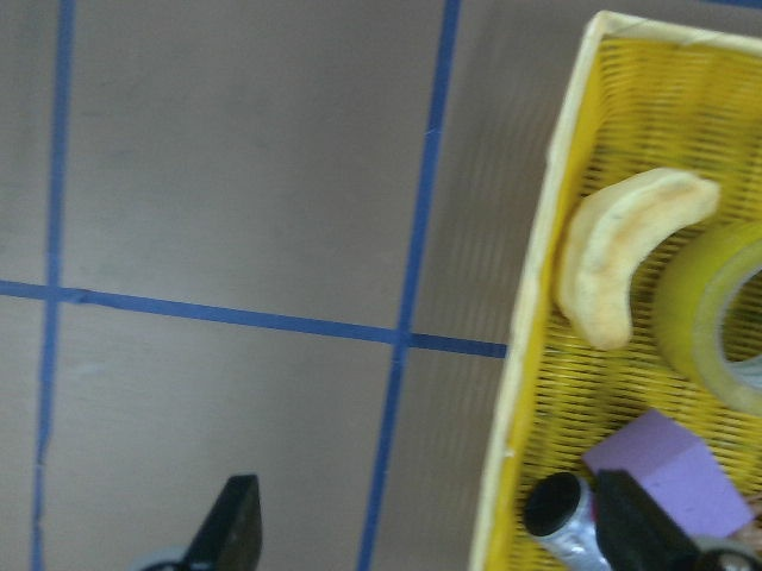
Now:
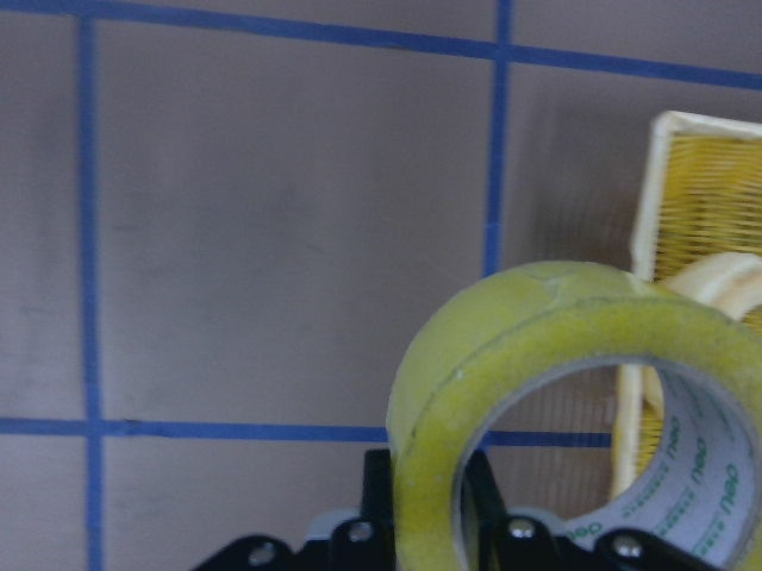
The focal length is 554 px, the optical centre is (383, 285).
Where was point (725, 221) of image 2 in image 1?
[671, 140]
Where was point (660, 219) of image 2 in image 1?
[598, 132]
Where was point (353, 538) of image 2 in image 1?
on the gripper
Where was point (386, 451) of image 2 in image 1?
on the gripper
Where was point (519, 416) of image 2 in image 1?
[446, 322]
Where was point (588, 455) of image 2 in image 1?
hidden
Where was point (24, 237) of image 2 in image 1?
[2, 120]
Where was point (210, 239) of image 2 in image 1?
[160, 130]
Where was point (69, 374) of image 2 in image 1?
[38, 246]
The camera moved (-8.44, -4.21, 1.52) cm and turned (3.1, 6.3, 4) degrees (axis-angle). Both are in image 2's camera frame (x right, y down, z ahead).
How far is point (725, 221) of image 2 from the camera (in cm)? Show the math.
In image 1: (671, 140)
Lens distortion: small
Without the rotation = (671, 140) rotated by (-3.1, -6.3, -4) degrees = (585, 161)
Disparity in x = 585 - 725 = -140 px
Pixels from centre = 585 - 383 = 202 px
Depth = (focal length * move right - pixels from centre * move ahead) / disparity = (554 * (-8.44) - 202 * 1.52) / (-140) = (-4675.76 - 307.04) / (-140) = -4982.8 / (-140) = 35.6 cm
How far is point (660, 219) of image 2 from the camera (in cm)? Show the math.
In image 1: (598, 132)
Lens distortion: small
Without the rotation = (598, 132) rotated by (-3.1, -6.3, -4) degrees = (519, 157)
Disparity in x = 519 - 660 = -141 px
Pixels from centre = 519 - 383 = 136 px
Depth = (focal length * move right - pixels from centre * move ahead) / disparity = (554 * (-8.44) - 136 * 1.52) / (-141) = (-4675.76 - 206.72) / (-141) = -4882.48 / (-141) = 34.6 cm
